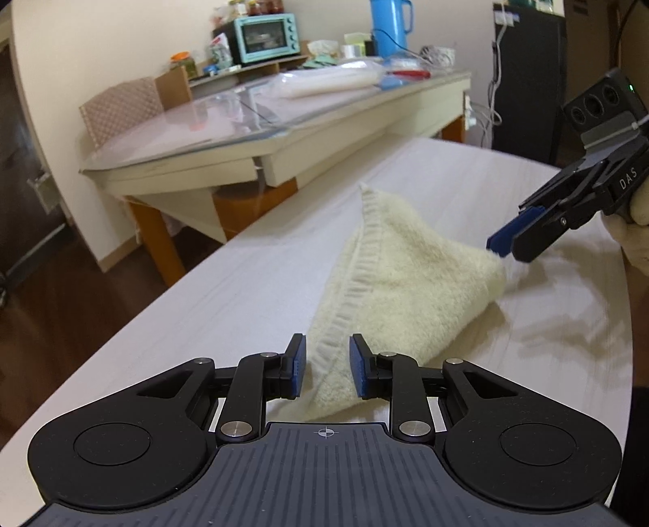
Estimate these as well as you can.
The surface at (241, 38) vs the surface at (293, 484): is the first one farther from the camera? (Y/N)
Y.
Depth estimate for the surface at (215, 66), please. (in centimetres) Just the number.
140
How far away from the viewer does the surface at (289, 412) sit, in centimetres? Just the number.
15
Relative to the camera, is the surface at (271, 273) nearer than the surface at (73, 319)? (Y/N)
Y.
